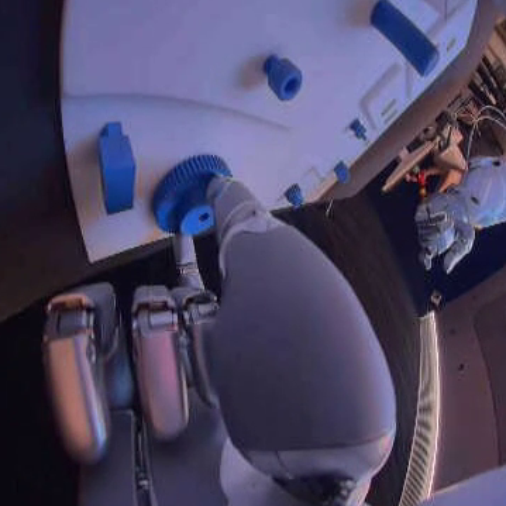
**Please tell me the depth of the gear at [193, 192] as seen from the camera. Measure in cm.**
approximately 11.2 centimetres

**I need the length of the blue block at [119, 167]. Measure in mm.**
approximately 31 millimetres

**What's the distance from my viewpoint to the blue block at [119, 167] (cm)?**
approximately 5.4 centimetres

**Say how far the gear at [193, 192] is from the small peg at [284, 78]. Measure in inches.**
approximately 2.9 inches

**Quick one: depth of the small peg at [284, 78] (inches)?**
approximately 2.3 inches

